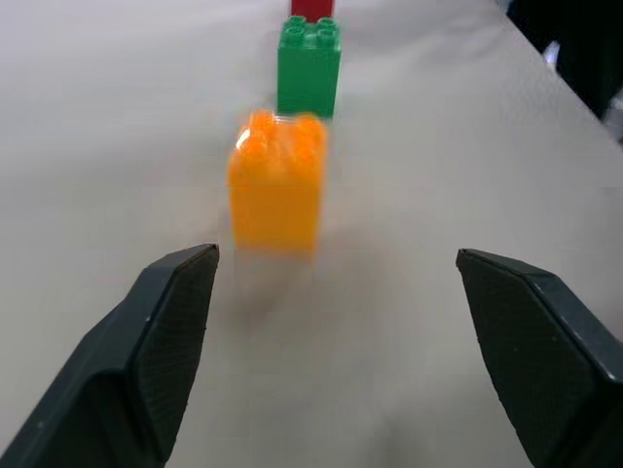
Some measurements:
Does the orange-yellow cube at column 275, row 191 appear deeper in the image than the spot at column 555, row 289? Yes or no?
yes

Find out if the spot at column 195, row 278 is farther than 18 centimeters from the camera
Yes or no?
no

